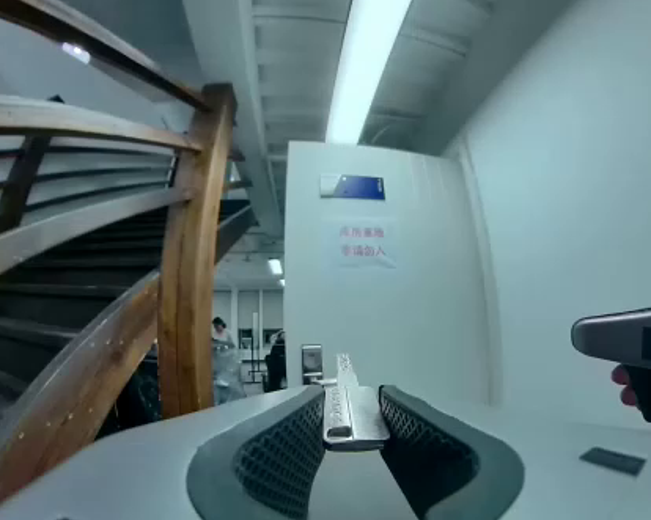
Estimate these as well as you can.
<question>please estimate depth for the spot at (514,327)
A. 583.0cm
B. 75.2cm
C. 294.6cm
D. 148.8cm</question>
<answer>B. 75.2cm</answer>
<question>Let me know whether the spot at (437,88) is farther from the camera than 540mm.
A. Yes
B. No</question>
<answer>A. Yes</answer>
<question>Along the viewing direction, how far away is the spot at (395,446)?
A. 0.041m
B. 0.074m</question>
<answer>B. 0.074m</answer>
